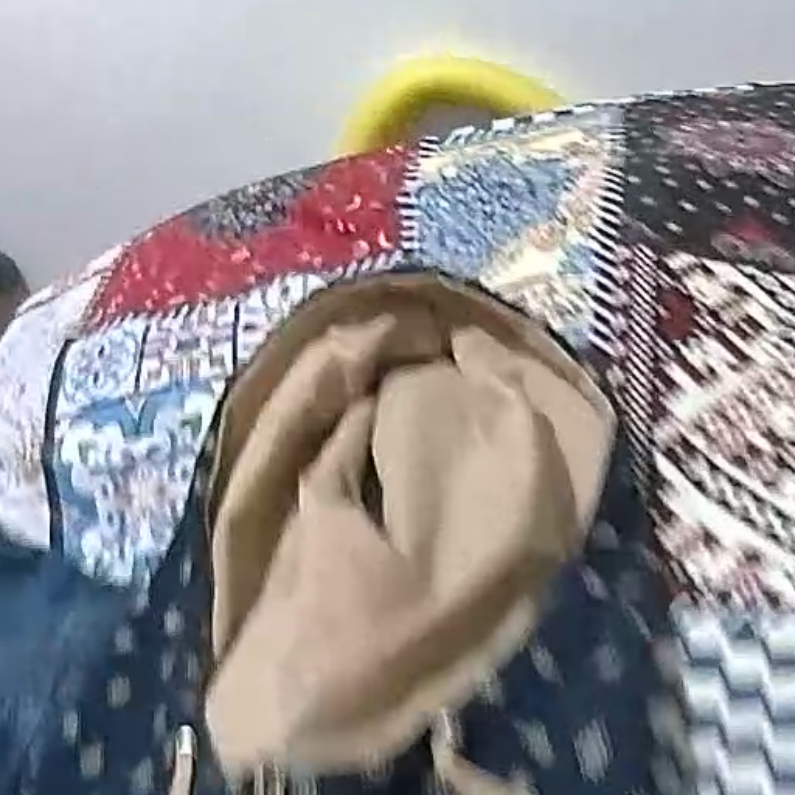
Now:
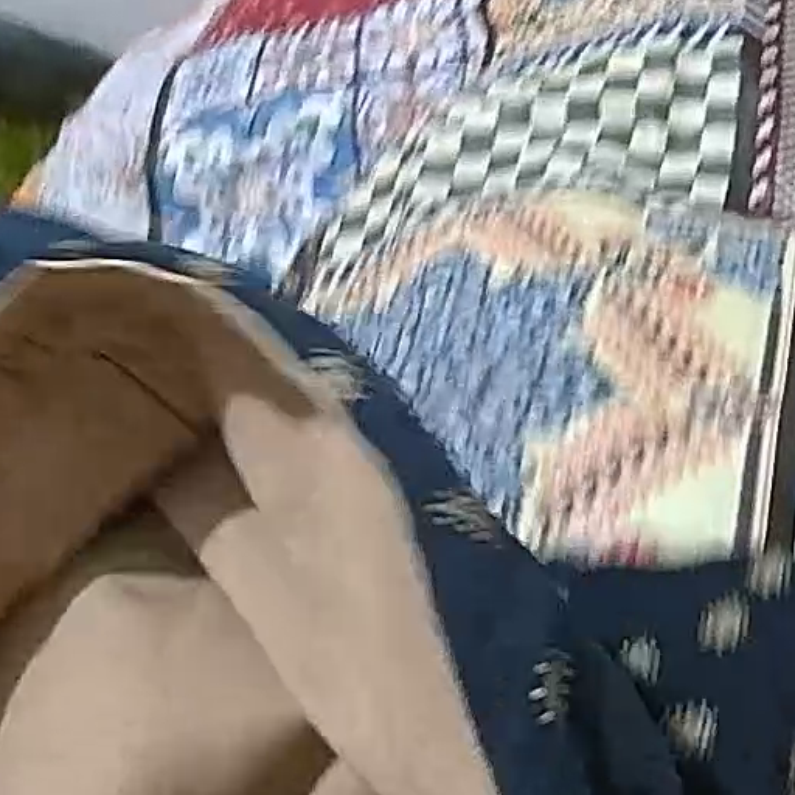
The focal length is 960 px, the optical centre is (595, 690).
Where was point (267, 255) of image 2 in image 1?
[158, 557]
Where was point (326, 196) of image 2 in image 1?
hidden
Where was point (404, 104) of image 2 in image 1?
hidden
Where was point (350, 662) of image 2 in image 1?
out of view
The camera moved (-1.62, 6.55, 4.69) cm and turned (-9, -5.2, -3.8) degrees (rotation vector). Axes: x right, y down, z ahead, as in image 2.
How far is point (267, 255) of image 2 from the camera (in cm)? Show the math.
Same point in image 1: (158, 557)
Lens distortion: too large to triangulate
Depth by eye: about 46.5 cm
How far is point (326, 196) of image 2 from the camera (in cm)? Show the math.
Same point in image 1: hidden, so can't triangulate
Depth by eye: about 46.6 cm
